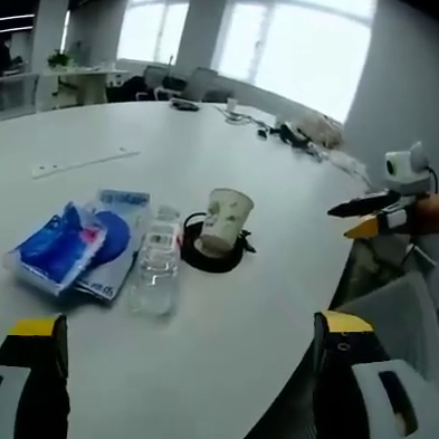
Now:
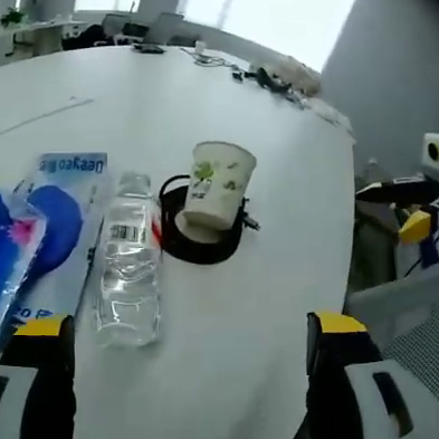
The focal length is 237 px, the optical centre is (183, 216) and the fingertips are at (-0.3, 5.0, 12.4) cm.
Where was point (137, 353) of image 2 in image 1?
[158, 318]
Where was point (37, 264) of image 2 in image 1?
[98, 255]
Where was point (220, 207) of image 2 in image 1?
[223, 232]
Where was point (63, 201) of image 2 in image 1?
[117, 222]
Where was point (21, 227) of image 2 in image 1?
[88, 233]
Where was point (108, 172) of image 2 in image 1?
[150, 207]
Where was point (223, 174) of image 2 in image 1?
[227, 211]
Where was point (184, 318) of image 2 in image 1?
[193, 303]
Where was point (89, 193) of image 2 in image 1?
[136, 220]
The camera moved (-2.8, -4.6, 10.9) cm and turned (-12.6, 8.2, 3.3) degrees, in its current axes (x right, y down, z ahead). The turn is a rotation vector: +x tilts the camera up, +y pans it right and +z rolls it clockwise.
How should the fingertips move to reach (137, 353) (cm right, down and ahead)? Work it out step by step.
Match in image 1: (158, 318)
Lens distortion: too large to triangulate
Depth ≈ 16.6 cm
Right of the camera ≈ -3.7 cm
Down from the camera ≈ 11.0 cm
Offset = (right, down, depth) - fingertips = (-3.7, 11.0, 16.6) - (-0.3, 5.0, 12.4) = (-3.4, 6.0, 4.2) cm
Is that point where the fingertips would close? no
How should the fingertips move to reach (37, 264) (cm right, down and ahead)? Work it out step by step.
Match in image 1: (98, 255)
Lens distortion: noticeable, but triangulation still works here
Corrected for the turn = (98, 255) rotated by (12.6, -8.2, -3.3) degrees = (60, 209)
Shift in y = 209 - 264 = -55 px
Pixels from centre = 209 - 216 = -7 px
Depth = (focal length · move down - pixels from centre · move ahead) / shift = (237 · (-4.6) - (-7) · 10.9) / (-55) = (-1090.2 - (-76.3)) / (-55) = -1013.9 / (-55) = 18.4 cm
Right of the camera ≈ -13.4 cm
Down from the camera ≈ 4.3 cm
Offset = (right, down, depth) - fingertips = (-13.4, 4.3, 18.4) - (-0.3, 5.0, 12.4) = (-13.1, -0.7, 6.0) cm
Is that point where the fingertips would close? no
